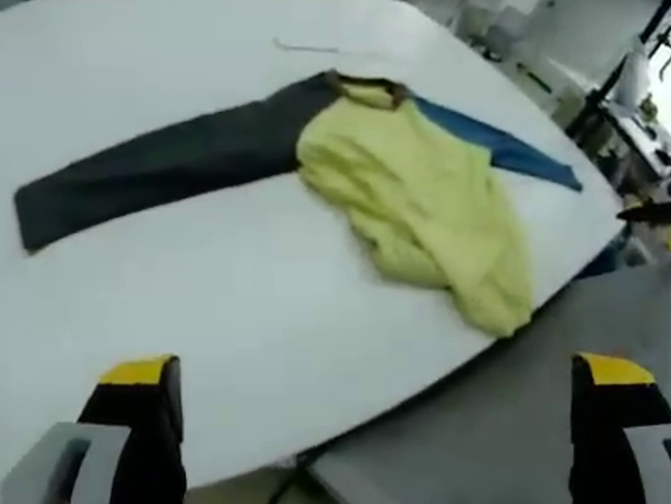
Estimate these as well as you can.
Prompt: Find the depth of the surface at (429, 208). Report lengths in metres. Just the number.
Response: 0.363

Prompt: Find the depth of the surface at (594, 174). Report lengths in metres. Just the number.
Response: 0.655

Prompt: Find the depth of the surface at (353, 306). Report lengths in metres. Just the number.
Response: 0.285

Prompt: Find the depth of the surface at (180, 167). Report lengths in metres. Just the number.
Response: 0.305

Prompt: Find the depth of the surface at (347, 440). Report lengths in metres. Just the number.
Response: 0.222

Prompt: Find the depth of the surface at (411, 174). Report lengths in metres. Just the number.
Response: 0.397

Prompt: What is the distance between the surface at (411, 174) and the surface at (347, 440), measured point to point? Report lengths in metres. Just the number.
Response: 0.308

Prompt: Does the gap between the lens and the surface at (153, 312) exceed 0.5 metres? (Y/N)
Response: N

